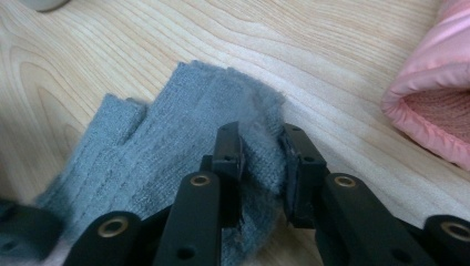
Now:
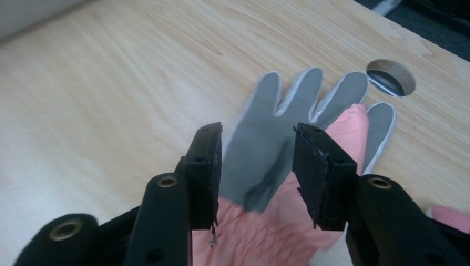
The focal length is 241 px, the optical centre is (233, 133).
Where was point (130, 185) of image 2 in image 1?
[318, 38]
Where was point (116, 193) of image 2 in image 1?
[304, 48]
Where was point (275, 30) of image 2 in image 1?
out of view
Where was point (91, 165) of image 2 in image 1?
[261, 27]
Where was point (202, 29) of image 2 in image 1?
out of view
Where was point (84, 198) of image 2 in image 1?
[265, 60]
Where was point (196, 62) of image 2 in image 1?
out of view
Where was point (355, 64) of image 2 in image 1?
out of view
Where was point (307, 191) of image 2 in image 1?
on the gripper
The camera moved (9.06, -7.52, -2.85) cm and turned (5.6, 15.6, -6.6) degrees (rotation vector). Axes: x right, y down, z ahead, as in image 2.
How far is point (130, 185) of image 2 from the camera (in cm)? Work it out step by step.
Same point in image 1: (318, 38)
Lens distortion: small
With the camera's turn undone = (318, 38) rotated by (-5.6, -15.6, 6.6) degrees = (256, 75)
Parallax in x = 256 - 130 = 126 px
Pixels from centre = 256 - 233 = 23 px
Depth = (focal length · move right - pixels from centre · move ahead) / parallax = (241 · 9.06 - 23 · (-2.85)) / 126 = (2183.46 - (-65.55)) / 126 = 2249.01 / 126 = 17.8 cm
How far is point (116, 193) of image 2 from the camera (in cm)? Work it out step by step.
Same point in image 1: (304, 48)
Lens distortion: small
With the camera's turn undone = (304, 48) rotated by (-5.6, -15.6, 6.6) degrees = (243, 81)
Parallax in x = 243 - 116 = 127 px
Pixels from centre = 243 - 233 = 10 px
Depth = (focal length · move right - pixels from centre · move ahead) / parallax = (241 · 9.06 - 10 · (-2.85)) / 127 = (2183.46 - (-28.5)) / 127 = 2211.96 / 127 = 17.4 cm
